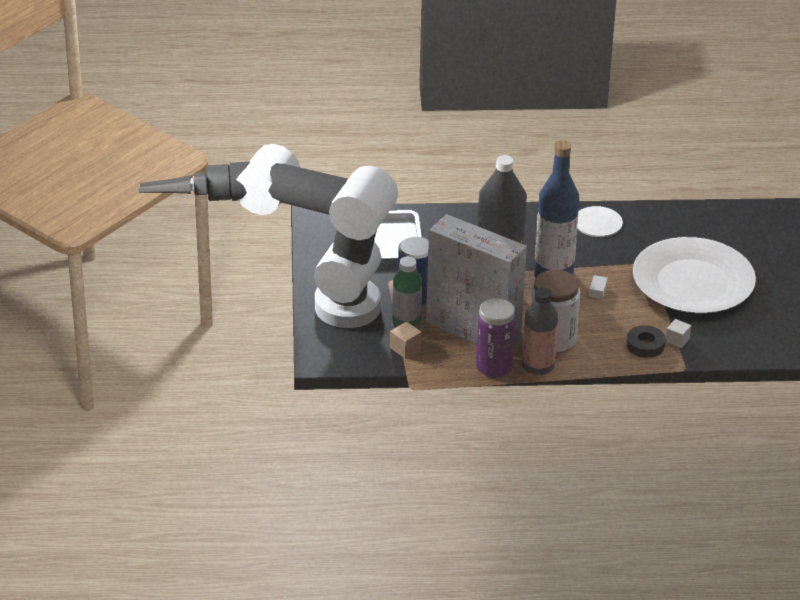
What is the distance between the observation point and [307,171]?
441.6cm

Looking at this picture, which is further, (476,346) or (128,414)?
(128,414)

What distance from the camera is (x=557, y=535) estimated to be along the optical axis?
495.4 cm

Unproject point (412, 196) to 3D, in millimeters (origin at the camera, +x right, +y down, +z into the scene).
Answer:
(31, -254, 5876)

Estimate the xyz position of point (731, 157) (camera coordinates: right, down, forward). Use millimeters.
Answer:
(835, -359, 6029)

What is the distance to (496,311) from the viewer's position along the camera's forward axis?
4.26 metres

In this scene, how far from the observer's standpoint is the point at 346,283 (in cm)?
437.7

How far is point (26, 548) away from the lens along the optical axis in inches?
192.85

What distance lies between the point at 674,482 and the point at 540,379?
2.813ft

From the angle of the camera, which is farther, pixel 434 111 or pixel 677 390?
pixel 434 111

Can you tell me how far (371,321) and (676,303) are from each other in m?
0.57

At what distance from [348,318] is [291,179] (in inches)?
10.92

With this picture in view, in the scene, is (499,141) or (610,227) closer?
(610,227)

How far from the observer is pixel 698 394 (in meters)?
5.31

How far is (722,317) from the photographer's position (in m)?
4.48

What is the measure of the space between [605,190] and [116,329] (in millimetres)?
1285

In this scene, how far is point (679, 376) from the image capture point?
14.317ft
